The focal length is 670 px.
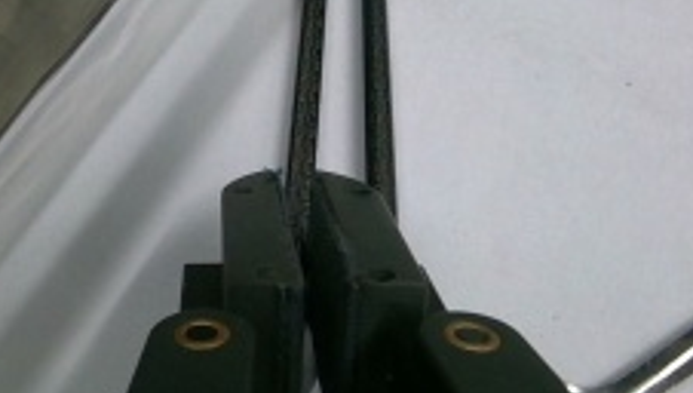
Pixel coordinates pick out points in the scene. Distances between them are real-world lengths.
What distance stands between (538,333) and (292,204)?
0.050 metres

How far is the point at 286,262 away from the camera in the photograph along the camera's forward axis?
3.20 inches

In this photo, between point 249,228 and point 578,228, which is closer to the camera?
point 249,228

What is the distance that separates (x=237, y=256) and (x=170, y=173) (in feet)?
0.144

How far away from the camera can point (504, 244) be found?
12.5cm

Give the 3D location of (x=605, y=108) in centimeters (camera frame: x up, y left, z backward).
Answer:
(1.7, -5.0, -14.0)

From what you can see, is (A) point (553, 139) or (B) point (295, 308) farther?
(A) point (553, 139)

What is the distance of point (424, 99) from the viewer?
5.28 inches

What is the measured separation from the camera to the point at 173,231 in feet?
0.375

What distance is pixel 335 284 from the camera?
3.26 inches

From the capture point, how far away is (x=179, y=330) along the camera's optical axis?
0.228ft

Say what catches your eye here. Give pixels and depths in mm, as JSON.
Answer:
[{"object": "black chopsticks", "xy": [314, 4], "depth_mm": 139}]

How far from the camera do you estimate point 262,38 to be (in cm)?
13.4

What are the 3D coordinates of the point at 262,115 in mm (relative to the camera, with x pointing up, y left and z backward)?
(16, 16, -127)

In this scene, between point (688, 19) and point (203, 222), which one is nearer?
point (203, 222)

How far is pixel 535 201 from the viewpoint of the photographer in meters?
0.129

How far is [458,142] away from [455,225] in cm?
1.7

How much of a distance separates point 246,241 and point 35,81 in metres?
0.059
